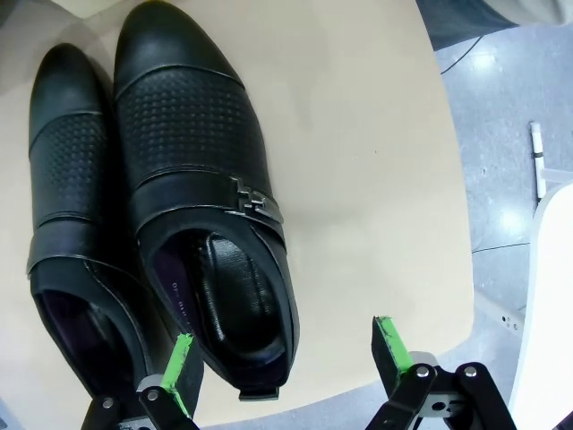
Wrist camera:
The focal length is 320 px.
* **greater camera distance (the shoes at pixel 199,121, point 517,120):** Point 517,120
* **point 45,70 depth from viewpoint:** 6.9 in
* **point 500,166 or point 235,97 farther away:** Point 500,166
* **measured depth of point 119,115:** 7.1 in
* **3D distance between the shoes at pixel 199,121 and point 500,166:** 56.4 in
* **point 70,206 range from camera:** 6.3 in
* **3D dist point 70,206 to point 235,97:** 4.7 in
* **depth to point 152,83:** 6.9 in
